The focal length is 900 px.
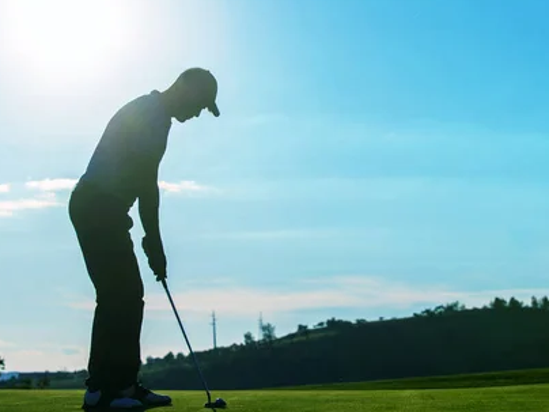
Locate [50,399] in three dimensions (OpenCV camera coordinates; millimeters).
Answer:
(-2495, 2154, 9986)

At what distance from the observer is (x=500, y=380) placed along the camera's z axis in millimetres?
29965

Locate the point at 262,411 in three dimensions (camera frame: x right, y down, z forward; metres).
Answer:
(-0.10, 1.71, 7.43)

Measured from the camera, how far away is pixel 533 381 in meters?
26.3

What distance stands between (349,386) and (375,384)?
237 centimetres

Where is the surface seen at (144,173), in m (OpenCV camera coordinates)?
(-1.21, -0.30, 8.34)

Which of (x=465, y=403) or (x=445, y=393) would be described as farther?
(x=445, y=393)

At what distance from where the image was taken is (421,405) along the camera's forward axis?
757 cm

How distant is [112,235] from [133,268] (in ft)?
1.23

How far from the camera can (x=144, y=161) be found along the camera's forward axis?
8353 millimetres

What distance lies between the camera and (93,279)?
8.40 metres

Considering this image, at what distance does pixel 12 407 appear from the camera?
857 centimetres

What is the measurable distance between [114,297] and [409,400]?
2913 millimetres

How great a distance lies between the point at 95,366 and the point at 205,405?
1167mm

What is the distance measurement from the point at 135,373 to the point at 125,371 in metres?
0.13

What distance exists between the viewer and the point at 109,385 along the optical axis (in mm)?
8251

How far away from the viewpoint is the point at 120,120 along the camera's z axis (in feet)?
27.8

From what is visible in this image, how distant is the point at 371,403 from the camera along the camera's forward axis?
813 cm

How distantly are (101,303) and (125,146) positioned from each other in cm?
149
